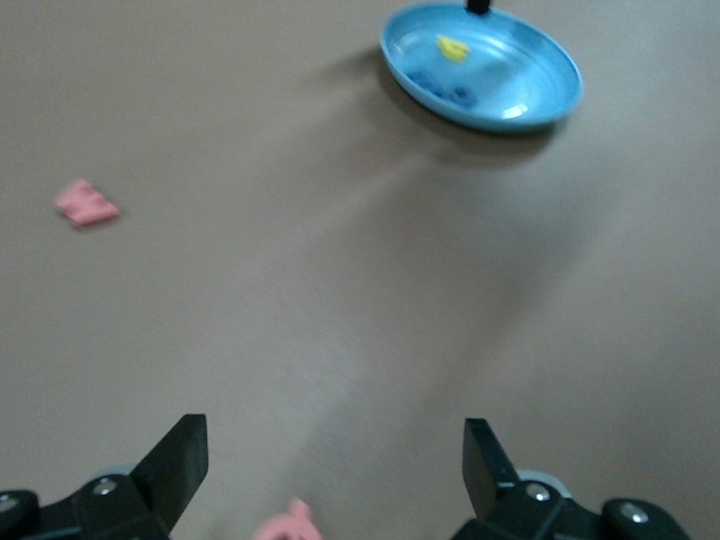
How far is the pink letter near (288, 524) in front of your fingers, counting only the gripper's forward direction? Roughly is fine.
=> 0.03 metres
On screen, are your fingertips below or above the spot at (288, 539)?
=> Above
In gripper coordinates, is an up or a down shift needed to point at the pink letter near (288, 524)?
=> Down
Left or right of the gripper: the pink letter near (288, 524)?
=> Left
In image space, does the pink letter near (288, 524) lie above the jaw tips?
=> No
